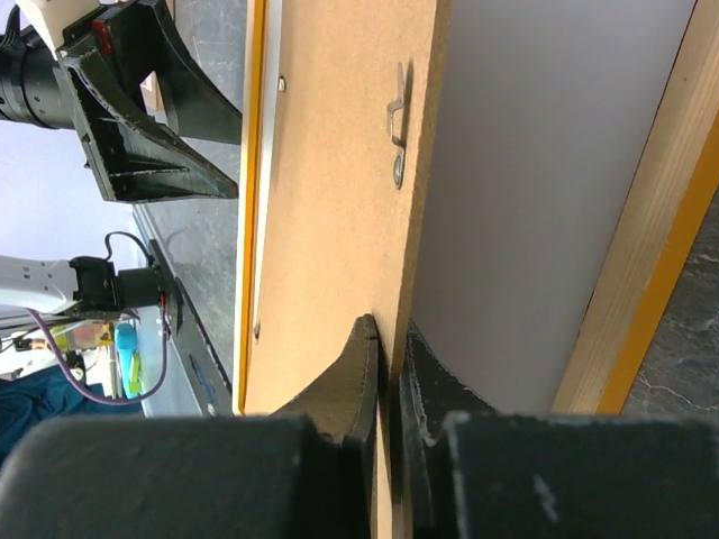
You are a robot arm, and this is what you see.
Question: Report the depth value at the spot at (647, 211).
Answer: Its depth is about 147 mm.

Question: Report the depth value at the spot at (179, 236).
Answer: Its depth is about 707 mm.

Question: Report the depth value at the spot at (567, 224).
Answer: Its depth is about 172 mm.

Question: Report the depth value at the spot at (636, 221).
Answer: Its depth is about 151 mm.

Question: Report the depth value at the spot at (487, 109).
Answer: Its depth is about 192 mm.

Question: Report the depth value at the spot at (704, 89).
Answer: Its depth is about 130 mm.

